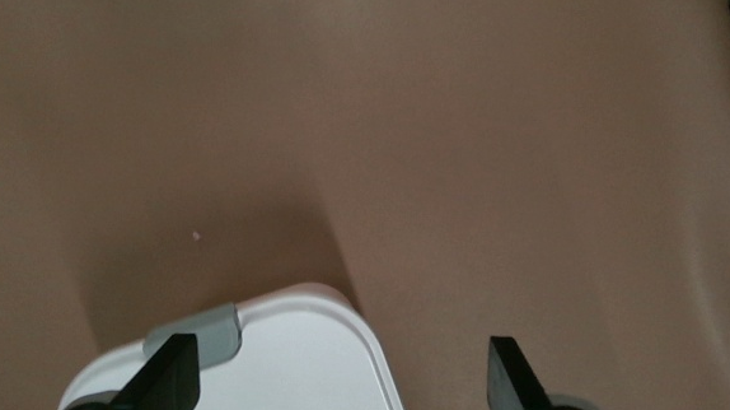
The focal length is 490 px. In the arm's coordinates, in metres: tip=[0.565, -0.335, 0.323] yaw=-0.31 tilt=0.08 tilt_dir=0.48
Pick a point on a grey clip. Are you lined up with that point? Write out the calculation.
Grey clip: pixel (215, 326)
Spot straight below the gripper: (346, 228)
Error right in the picture: about -0.088 m
Error up in the picture: about -0.043 m
Picture right, in the arm's axes = (cos(yaw), sin(yaw)) = (cos(-0.31), sin(-0.31)) = (0.952, -0.305)
Picture up, in the arm's axes = (-sin(yaw), cos(yaw)) = (0.305, 0.952)
Move = error right * picture right + error up * picture up = -0.088 * (0.952, -0.305) + (-0.043) * (0.305, 0.952) = (-0.097, -0.014) m
Target = tip + move = (0.565, -0.335) + (-0.097, -0.014) = (0.468, -0.349) m
Length of the move = sqrt((-0.097)^2 + (-0.014)^2) = 0.098 m
Lined up (within 0.02 m)? 0.098 >= 0.02, so no
